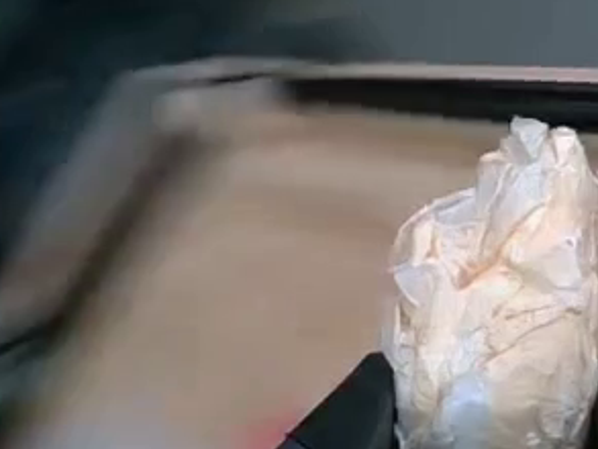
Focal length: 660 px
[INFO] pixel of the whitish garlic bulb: [499, 339]
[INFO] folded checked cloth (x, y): folded checked cloth not found
